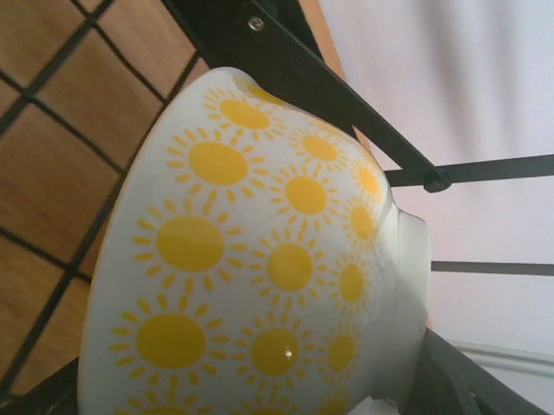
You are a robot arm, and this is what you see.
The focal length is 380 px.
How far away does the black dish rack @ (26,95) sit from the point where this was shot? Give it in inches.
4.1 inches from the camera.
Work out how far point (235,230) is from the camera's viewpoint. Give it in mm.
Maybe 65 millimetres.
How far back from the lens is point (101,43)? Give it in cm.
Roughly 12.6 centimetres.
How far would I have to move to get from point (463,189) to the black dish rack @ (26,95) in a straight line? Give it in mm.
They're about 423 millimetres apart.
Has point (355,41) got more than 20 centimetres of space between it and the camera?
yep
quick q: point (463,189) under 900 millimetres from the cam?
yep
